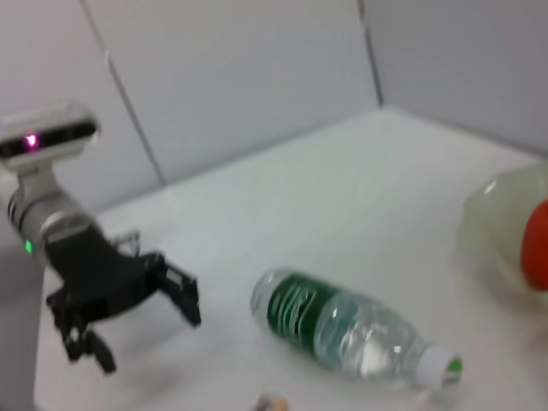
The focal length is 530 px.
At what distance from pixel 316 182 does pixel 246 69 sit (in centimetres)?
24.6

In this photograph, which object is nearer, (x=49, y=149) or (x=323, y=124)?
(x=49, y=149)

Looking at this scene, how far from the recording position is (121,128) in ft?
2.762

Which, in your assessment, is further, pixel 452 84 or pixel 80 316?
pixel 452 84

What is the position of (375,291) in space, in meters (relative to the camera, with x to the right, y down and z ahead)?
(0.093, 0.079, 0.492)

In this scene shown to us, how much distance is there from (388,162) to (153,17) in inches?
15.79

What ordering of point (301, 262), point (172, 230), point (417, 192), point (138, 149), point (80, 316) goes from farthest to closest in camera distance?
point (138, 149)
point (172, 230)
point (417, 192)
point (301, 262)
point (80, 316)

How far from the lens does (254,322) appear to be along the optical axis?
501mm

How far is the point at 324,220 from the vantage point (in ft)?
2.085

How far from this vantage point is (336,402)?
0.392 m

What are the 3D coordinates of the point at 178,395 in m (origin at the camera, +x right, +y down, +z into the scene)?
(-0.078, 0.156, 0.443)

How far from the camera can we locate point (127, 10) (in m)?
0.778

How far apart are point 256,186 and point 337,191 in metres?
0.136

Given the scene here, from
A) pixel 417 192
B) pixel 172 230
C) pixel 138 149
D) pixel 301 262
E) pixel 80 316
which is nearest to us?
pixel 80 316

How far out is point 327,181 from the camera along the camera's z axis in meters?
0.728

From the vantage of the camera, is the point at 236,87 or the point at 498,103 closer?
the point at 498,103

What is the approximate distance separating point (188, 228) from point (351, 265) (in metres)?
0.262

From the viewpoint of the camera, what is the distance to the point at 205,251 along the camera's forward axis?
0.645m

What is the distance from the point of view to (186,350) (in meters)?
0.492

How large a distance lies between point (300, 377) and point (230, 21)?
1.917ft

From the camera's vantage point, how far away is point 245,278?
1.866ft

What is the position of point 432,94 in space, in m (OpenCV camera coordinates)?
(0.233, -0.164, 0.790)

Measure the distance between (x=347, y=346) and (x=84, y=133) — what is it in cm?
25.7
